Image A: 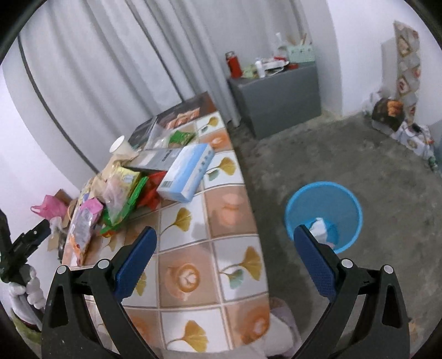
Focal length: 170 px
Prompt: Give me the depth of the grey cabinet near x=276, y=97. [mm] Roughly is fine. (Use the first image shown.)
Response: I'd say 892 millimetres.

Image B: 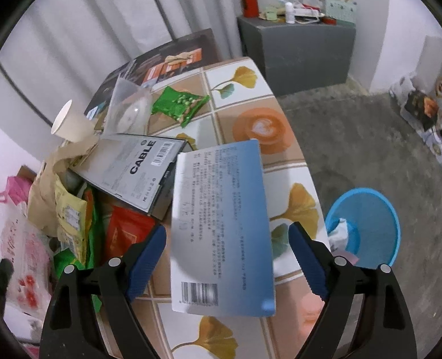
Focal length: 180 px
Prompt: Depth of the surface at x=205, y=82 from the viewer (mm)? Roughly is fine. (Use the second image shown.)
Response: Roughly 230 millimetres from the viewpoint.

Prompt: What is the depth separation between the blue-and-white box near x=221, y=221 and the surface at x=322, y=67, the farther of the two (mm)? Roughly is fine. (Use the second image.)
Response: Depth difference is 527 millimetres.

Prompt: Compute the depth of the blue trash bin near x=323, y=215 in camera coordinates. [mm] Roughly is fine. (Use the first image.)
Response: Estimated at 602 millimetres.

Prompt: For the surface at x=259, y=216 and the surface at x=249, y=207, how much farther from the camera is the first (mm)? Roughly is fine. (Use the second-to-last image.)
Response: About 464 millimetres.

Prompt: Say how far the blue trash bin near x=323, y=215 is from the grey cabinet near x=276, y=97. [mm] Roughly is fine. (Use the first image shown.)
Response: 707 millimetres or so.

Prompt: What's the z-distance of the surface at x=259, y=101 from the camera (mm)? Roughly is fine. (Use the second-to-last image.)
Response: It's 896 millimetres away.

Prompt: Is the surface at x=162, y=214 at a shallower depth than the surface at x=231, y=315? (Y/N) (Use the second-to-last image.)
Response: N.

